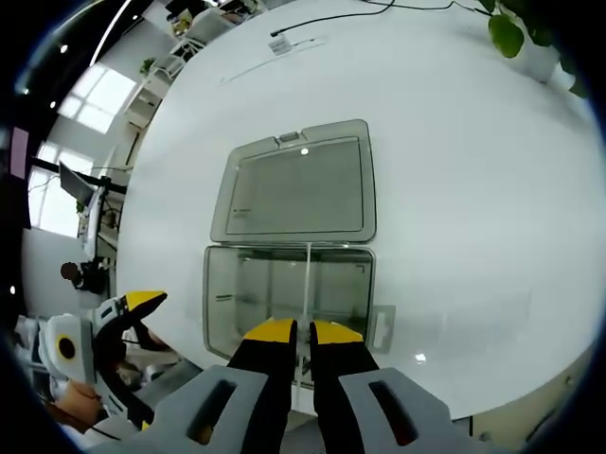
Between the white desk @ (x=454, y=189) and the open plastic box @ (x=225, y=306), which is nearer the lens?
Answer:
That would be the white desk.
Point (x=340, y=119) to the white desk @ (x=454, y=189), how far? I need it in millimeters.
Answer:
About 149 mm apart.
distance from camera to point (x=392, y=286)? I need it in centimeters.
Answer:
15.9 cm.
